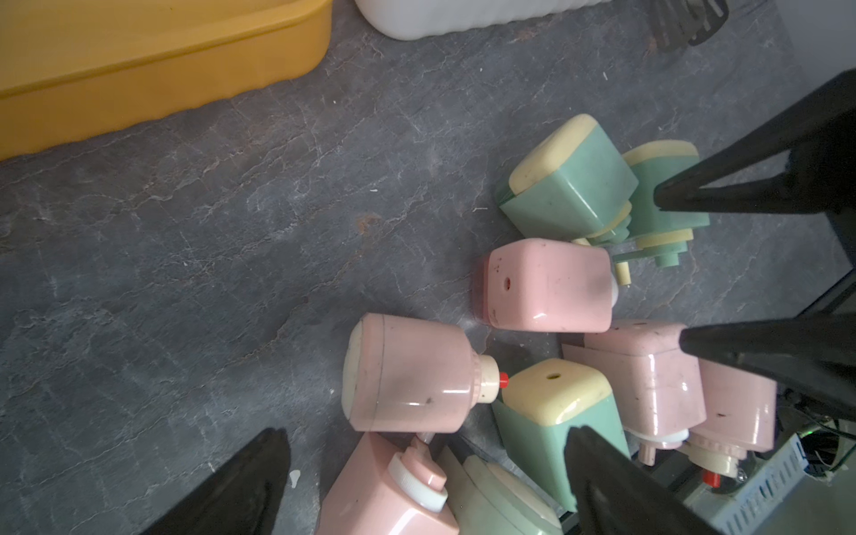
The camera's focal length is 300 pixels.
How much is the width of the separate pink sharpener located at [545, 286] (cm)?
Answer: 5.1 cm
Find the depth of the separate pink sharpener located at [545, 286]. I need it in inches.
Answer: 6.9 in
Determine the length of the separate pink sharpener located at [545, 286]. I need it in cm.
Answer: 10.2 cm
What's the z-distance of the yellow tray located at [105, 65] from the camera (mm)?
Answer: 137 mm
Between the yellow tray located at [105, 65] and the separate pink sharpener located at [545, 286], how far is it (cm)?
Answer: 24.2 cm
